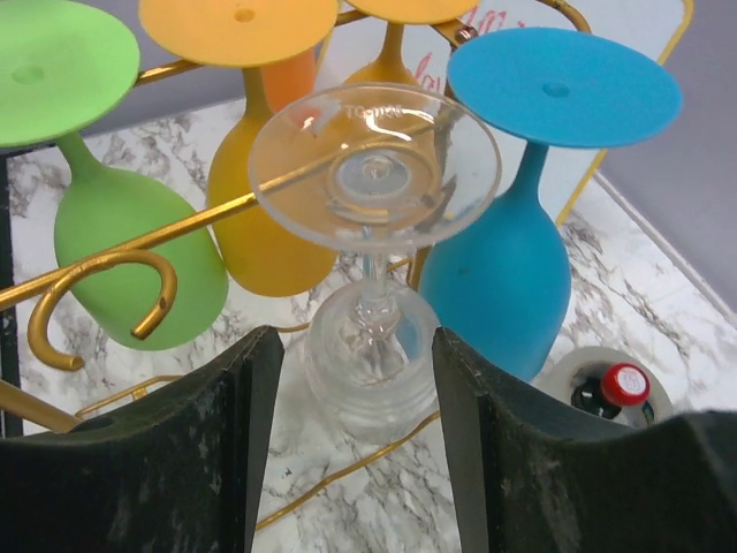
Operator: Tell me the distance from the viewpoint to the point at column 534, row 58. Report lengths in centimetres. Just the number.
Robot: 15.9
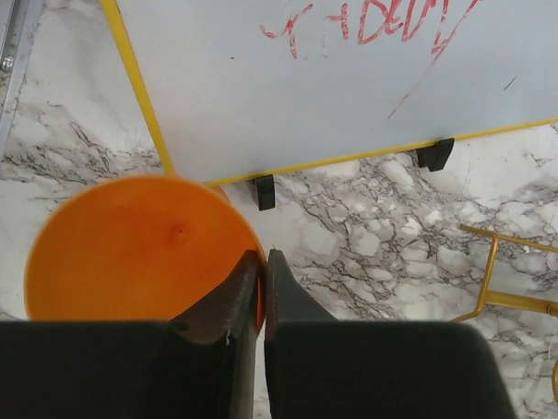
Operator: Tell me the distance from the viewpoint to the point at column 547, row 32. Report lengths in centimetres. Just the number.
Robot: 21.9
